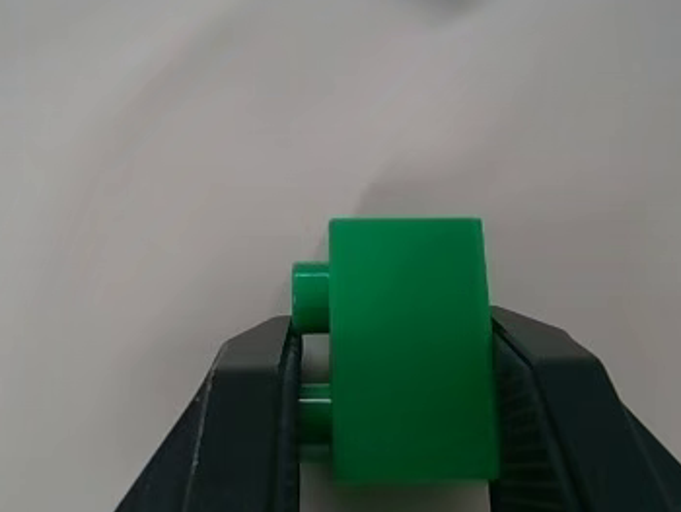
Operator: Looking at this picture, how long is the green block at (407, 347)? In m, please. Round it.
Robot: 0.03
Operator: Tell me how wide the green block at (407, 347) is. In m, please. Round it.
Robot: 0.02
